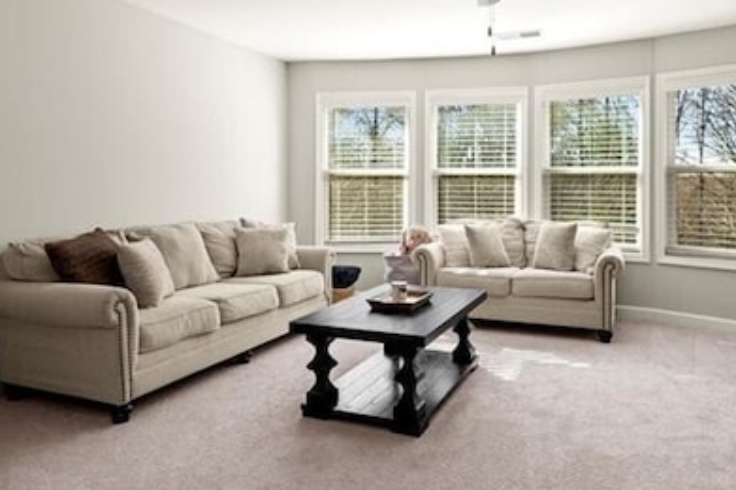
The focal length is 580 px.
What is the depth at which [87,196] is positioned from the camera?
431 centimetres

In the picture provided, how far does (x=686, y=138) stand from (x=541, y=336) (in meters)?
2.28

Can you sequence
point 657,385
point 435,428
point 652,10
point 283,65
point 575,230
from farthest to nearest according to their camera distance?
point 283,65
point 575,230
point 652,10
point 657,385
point 435,428

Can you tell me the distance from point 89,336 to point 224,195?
259 cm

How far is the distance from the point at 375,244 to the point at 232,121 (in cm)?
203

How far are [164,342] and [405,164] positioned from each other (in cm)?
364

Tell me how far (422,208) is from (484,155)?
2.91 feet

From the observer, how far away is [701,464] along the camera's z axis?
2.65m

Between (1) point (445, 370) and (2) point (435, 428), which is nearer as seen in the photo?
(2) point (435, 428)

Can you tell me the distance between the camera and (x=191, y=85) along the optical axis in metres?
5.21

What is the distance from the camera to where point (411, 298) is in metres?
3.62

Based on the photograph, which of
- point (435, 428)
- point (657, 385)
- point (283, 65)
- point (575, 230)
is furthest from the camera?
point (283, 65)

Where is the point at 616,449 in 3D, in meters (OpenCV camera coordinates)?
(1.20, 0.98, 2.82)

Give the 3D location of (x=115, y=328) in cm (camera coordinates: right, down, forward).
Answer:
(-135, 44, 324)

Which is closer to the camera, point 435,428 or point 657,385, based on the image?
point 435,428

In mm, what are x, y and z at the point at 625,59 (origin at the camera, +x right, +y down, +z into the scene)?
(2481, -1783, 5325)

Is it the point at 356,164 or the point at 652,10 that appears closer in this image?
the point at 652,10

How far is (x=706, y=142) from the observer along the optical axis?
16.4ft

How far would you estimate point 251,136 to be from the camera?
6037 mm

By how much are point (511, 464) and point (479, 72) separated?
444 cm

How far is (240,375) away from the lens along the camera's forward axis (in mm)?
4029

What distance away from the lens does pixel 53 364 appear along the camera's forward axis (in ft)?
11.3

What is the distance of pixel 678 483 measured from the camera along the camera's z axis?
2.49 metres
